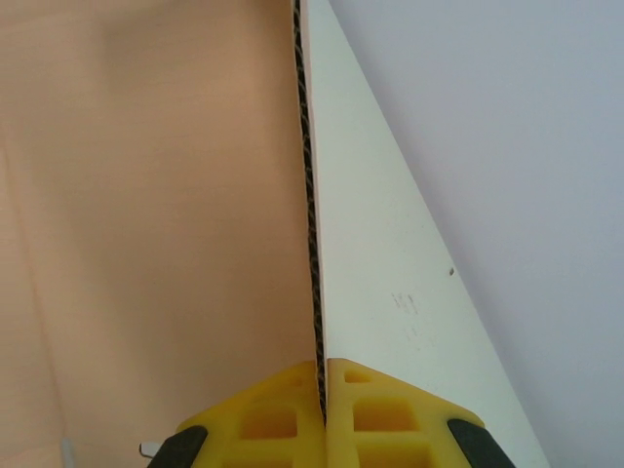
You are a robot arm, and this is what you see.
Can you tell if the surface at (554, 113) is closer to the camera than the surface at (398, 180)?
yes
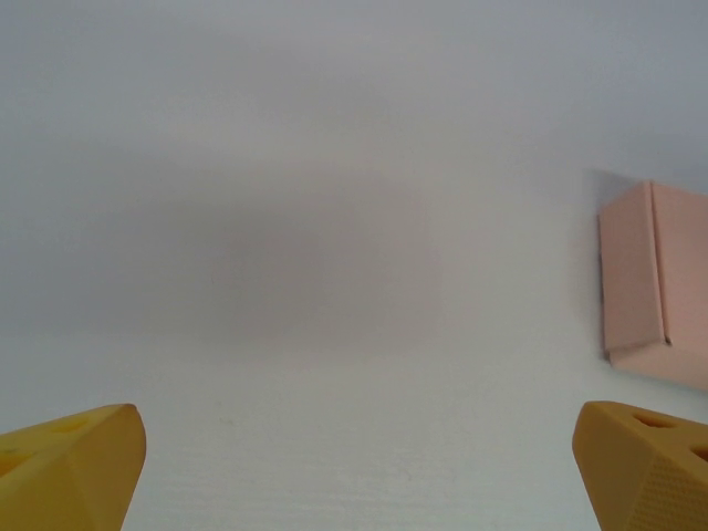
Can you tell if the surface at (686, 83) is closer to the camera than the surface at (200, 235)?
no
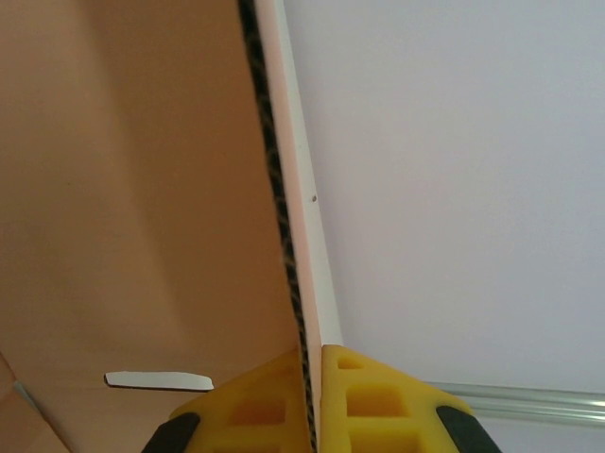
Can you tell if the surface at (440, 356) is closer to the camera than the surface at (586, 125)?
no
